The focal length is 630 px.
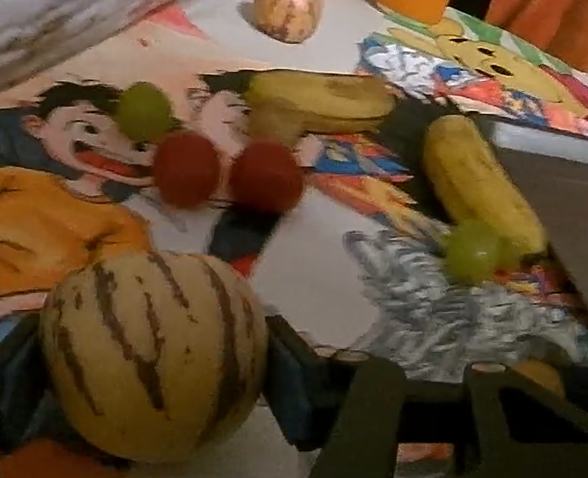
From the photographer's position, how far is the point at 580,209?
1.252 ft

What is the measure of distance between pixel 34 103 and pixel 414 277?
0.596 ft

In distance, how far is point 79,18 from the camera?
252 mm

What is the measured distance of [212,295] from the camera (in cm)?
12.6

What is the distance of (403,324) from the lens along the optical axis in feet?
0.757

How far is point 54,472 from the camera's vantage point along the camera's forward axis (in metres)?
0.139

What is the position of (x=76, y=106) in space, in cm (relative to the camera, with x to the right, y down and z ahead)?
(-9.9, -6.1, 27.1)

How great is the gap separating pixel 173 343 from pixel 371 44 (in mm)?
421

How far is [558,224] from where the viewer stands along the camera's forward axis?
0.357m

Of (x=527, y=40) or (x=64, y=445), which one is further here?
(x=527, y=40)

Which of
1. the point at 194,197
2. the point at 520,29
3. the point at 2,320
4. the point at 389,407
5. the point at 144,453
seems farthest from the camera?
the point at 520,29

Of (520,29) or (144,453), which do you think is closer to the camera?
(144,453)

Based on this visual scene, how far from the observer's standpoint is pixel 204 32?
1.323ft

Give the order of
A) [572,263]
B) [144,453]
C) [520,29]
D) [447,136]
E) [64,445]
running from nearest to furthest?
[144,453], [64,445], [572,263], [447,136], [520,29]

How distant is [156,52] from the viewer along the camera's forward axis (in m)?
0.342

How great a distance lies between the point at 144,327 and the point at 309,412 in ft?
0.117

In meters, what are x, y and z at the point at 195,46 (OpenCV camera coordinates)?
(-0.059, -0.119, 0.372)

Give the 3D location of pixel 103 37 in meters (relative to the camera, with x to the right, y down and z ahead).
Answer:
(-0.096, -0.103, 0.299)

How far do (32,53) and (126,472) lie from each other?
0.582 ft

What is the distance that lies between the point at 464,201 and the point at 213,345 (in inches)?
8.06

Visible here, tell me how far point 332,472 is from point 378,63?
439 millimetres

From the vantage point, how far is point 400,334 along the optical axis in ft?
0.742

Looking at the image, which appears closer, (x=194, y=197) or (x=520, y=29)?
(x=194, y=197)
